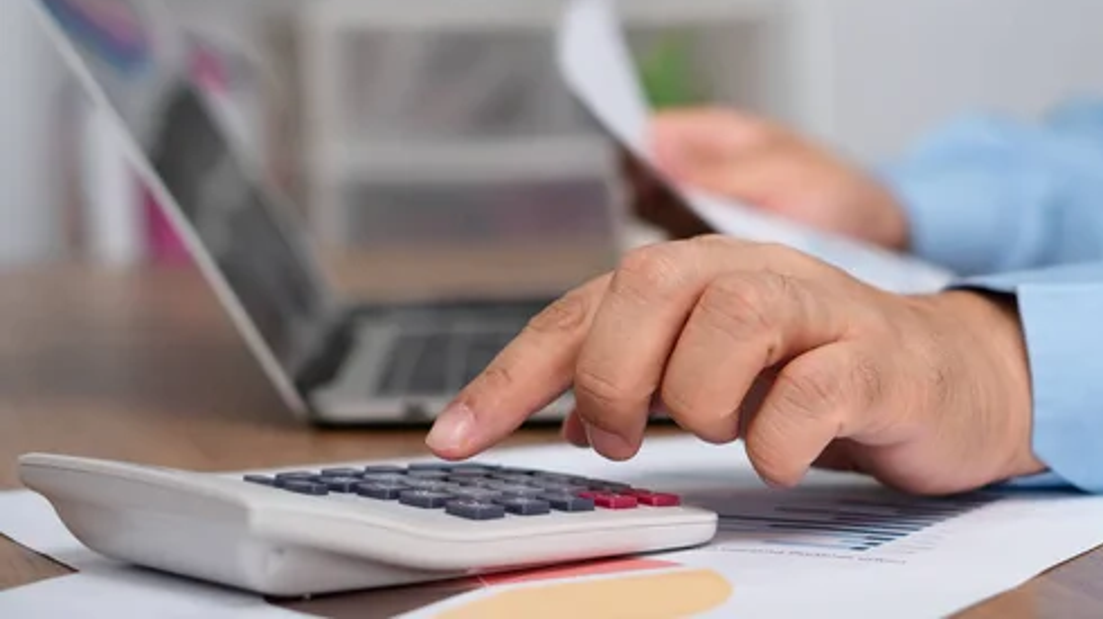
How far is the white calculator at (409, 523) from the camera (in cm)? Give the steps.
Endpoints: (61, 523), (713, 536)
Real size ≈ 19.2 cm
Apparent size = √((713 - 61)² + (536 - 523)²) = 652 px
Focal length ≈ 2920 px
Distance = focal length · real size / apparent size = 2920 · 19.2 / 652 = 86.0 cm
